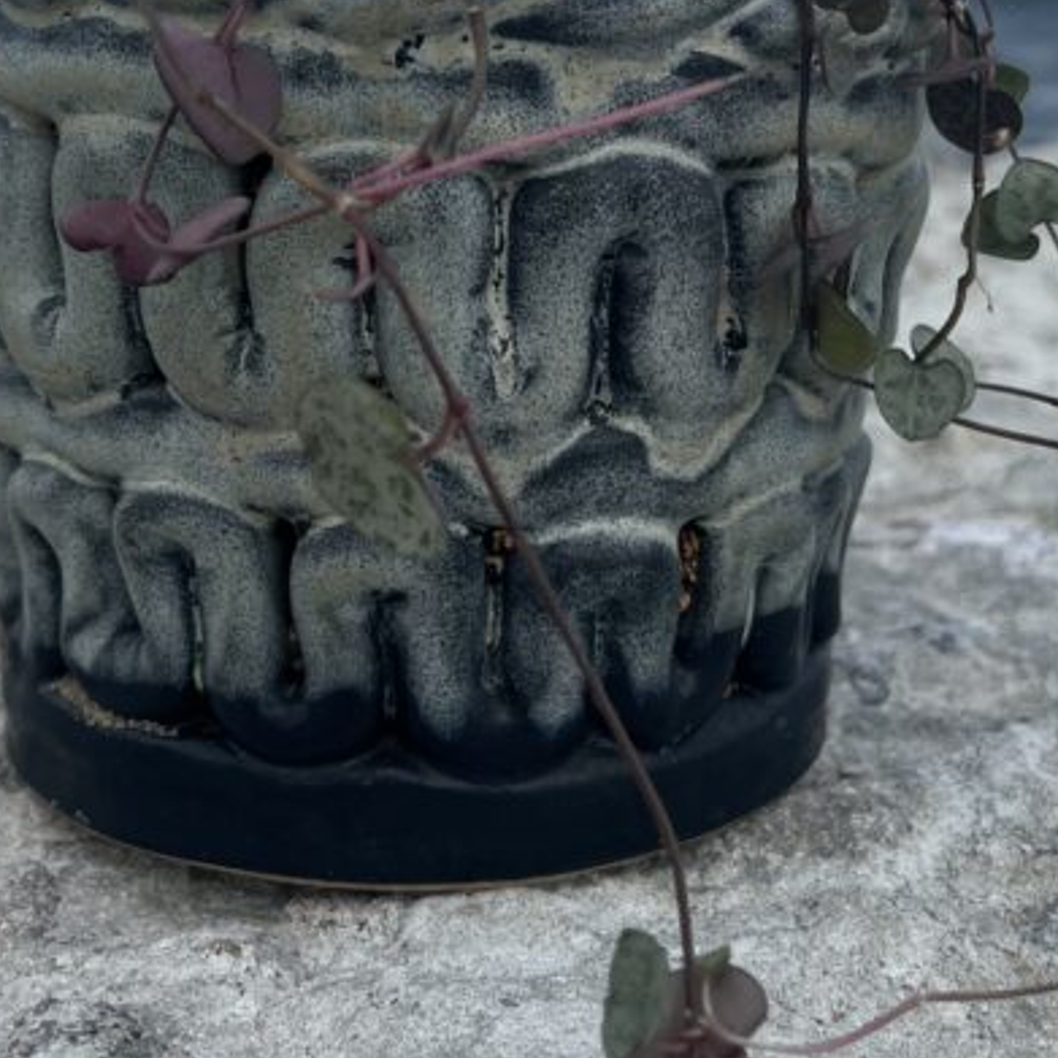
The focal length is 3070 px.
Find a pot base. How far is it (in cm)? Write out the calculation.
Position in the image: (396, 791)
Opposite edges: (31, 786), (788, 786)
Size in pixels = 788 − 31 = 757 px
True size ≈ 9.2 cm
Depth = focal length × true size ÷ size in pixels = 3070 × 9.2 ÷ 757 = 37.3 cm
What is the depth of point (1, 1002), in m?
0.347
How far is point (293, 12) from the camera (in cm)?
33.8
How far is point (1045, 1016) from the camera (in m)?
0.345
